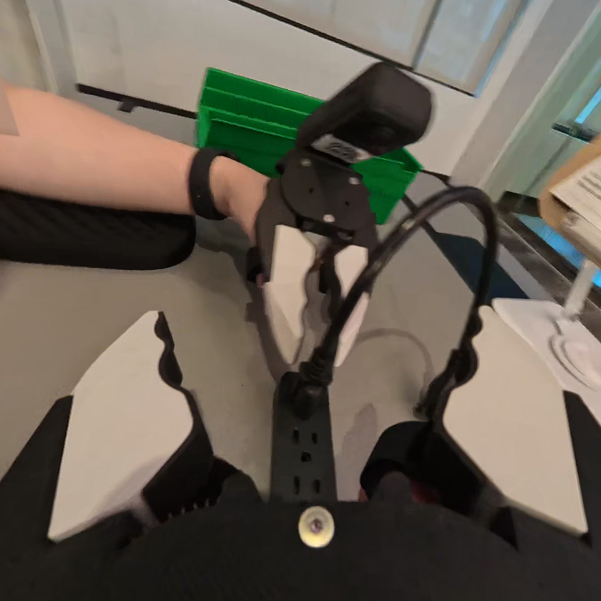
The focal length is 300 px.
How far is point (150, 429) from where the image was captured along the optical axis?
7.2 centimetres

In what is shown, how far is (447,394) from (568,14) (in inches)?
146.47

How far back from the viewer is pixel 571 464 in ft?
0.190

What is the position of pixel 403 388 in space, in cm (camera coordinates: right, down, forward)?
(9.8, 8.4, 27.8)

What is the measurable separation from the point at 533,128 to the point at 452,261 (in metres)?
3.373

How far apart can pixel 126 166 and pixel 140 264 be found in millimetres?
85

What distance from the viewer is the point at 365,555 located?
0.044 metres

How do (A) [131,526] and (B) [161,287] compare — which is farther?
(B) [161,287]

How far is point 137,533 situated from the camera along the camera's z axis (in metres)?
0.058

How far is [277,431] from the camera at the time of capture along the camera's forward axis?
20.1 centimetres

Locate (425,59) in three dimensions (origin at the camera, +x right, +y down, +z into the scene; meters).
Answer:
(1.051, -2.003, 2.583)

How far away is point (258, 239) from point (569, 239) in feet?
1.154

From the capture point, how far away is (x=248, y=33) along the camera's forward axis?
2247 millimetres

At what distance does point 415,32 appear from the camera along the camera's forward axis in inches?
96.22

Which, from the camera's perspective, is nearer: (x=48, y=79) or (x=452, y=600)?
(x=452, y=600)

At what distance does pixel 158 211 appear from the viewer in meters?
0.313

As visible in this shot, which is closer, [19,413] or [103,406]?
[103,406]
